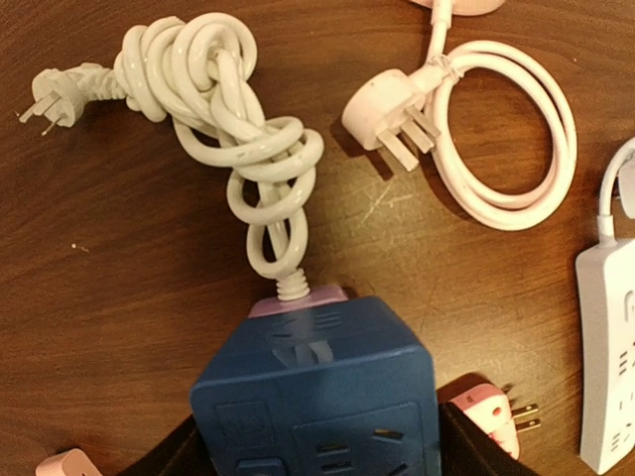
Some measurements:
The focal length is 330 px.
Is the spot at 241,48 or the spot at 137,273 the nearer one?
It looks like the spot at 241,48 is nearer.

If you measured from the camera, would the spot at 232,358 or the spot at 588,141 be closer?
Pretty sure it's the spot at 232,358.

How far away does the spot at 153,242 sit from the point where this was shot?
About 15.7 cm.

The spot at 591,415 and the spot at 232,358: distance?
The distance is about 23.7 cm.

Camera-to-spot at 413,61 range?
Somewhere near 15.4 cm.

